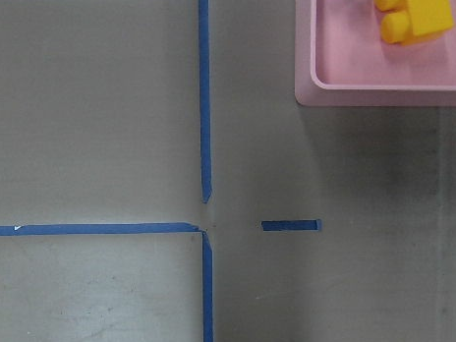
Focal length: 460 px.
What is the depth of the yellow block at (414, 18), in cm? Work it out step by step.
Physical size ~ 6.1 cm
Opposite edges: (383, 18), (452, 18)
Size in the image = 452 - 383 = 69 px
Depth = focal length * physical size / size in the image = 460 * 6.1 / 69 = 40.7 cm
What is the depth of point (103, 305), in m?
0.47
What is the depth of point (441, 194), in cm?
46.3
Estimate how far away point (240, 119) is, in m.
0.46
